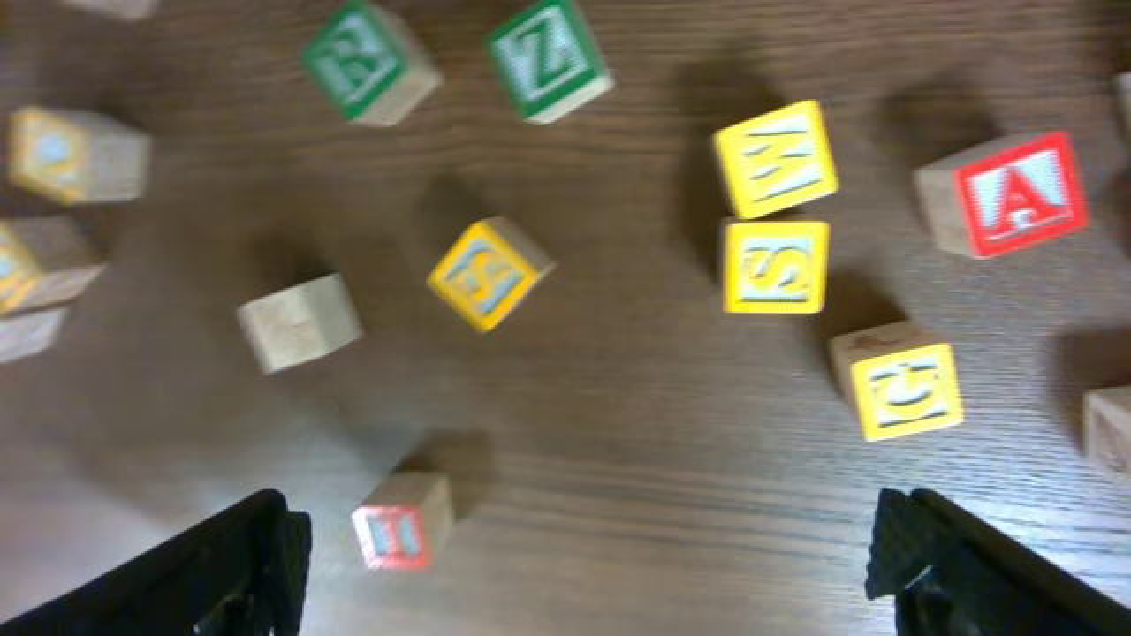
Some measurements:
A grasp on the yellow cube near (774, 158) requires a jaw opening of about 3.2 centimeters.
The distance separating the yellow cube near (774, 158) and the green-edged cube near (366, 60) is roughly 14.2 centimeters.
